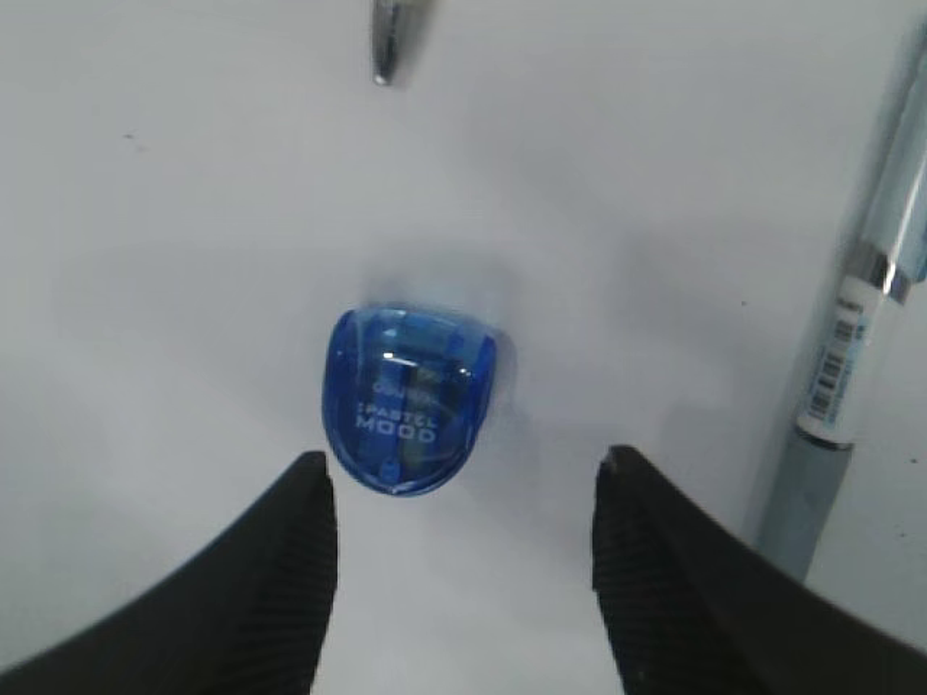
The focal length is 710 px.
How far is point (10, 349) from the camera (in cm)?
19.7
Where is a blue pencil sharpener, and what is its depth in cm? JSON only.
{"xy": [409, 401], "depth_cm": 15.0}
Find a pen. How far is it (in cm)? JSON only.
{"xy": [865, 326], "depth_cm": 14.1}
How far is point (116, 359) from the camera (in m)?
0.191
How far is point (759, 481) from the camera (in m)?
0.162
